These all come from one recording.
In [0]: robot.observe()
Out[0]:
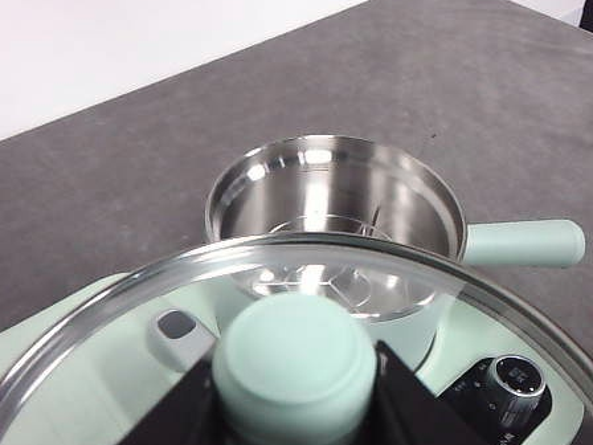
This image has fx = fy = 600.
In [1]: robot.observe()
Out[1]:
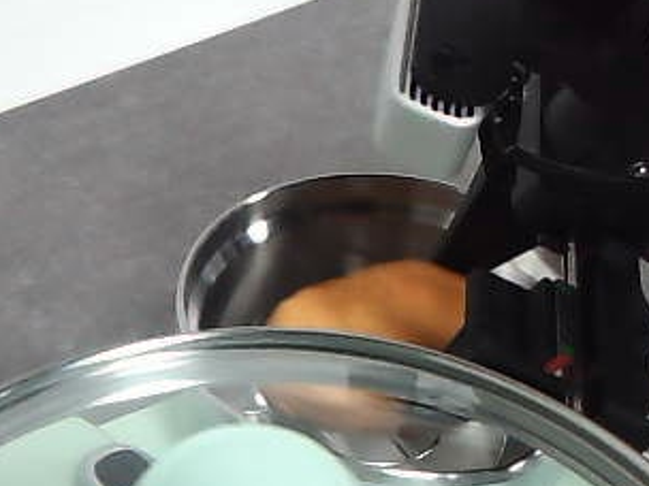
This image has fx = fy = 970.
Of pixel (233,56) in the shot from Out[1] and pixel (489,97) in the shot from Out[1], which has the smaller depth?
pixel (489,97) in the shot from Out[1]
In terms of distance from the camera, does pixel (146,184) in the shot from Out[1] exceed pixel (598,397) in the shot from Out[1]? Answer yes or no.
yes
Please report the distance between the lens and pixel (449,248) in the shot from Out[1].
33.8 centimetres
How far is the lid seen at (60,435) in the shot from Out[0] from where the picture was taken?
31.6 centimetres
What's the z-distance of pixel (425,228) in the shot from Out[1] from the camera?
40.6 centimetres
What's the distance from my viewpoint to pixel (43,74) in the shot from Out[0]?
63.3 centimetres
